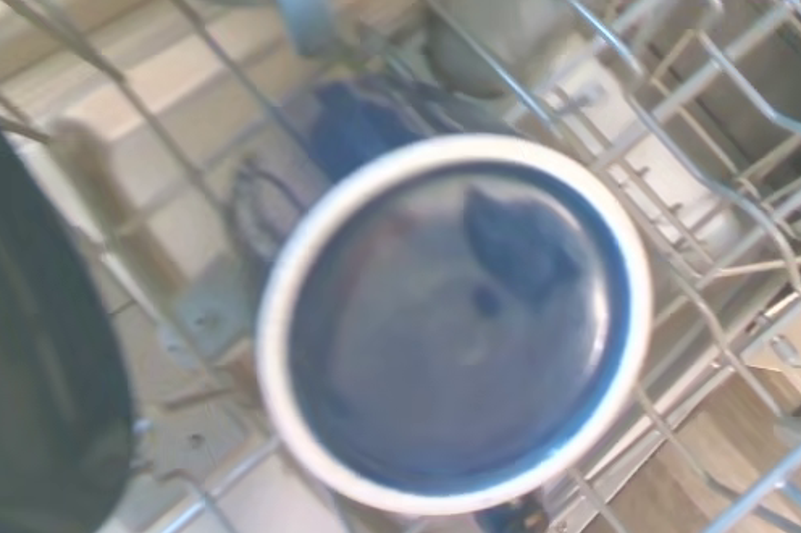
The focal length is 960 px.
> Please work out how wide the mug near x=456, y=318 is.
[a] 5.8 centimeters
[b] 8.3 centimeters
b
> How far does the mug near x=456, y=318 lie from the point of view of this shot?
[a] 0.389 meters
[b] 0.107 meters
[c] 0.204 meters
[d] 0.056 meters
c
